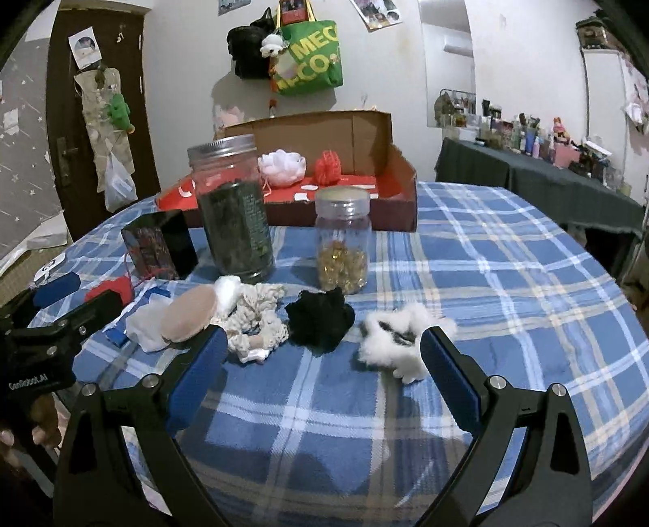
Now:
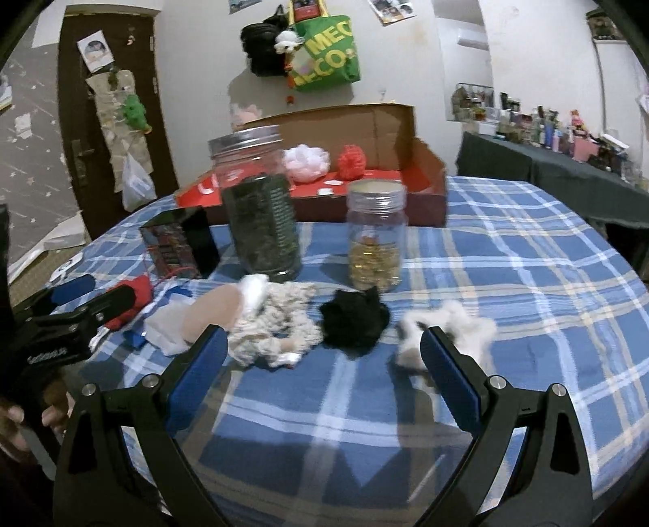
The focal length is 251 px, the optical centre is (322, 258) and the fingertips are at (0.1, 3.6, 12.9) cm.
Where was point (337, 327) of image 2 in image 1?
[302, 326]
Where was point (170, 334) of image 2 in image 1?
[149, 332]
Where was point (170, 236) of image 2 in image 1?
[150, 238]
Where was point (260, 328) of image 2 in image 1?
[232, 326]
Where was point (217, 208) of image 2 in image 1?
[195, 211]
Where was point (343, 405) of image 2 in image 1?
[309, 398]
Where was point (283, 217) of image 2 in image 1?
[256, 222]
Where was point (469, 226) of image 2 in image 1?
[439, 231]
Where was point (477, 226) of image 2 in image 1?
[447, 230]
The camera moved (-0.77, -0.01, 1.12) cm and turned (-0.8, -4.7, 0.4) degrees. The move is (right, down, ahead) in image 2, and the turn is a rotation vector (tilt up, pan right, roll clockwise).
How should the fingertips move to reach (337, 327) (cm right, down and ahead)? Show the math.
Match in image 1: (302, 326)
Lens distortion: small
Corrected for the turn = (302, 326) rotated by (0.8, 4.7, -0.4) degrees = (323, 322)
Parallax in x = 323 - 337 = -14 px
Pixels from centre = 323 - 322 = 1 px
Depth = (focal length * move right - pixels from centre * move ahead) / parallax = (251 * (-0.77) - 1 * 1.12) / (-14) = (-193.27 - 1.12) / (-14) = -194.39 / (-14) = 13.9 cm
Right of the camera = (x - centre x) * depth / focal length = (337 - 322) * 13.9 / 251 = 0.8 cm
Down from the camera = (y - centre y) * depth / focal length = (327 - 258) * 13.9 / 251 = 3.8 cm
From the fingertips = (right, down, depth) - fingertips = (0.8, 3.8, 13.9) - (0.1, 3.6, 12.9) = (0.7, 0.2, 1.0) cm
If I closed now, would that point be between the fingertips? maybe
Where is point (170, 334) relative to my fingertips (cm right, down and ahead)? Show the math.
Match in image 1: (149, 332)
Lens distortion: too large to triangulate
Depth ~ 15.6 cm
Right of the camera ~ -11.3 cm
Down from the camera ~ 5.7 cm
From the fingertips = (right, down, depth) - fingertips = (-11.3, 5.7, 15.6) - (0.1, 3.6, 12.9) = (-11.4, 2.1, 2.7) cm
If I closed now, would that point be between the fingertips? no
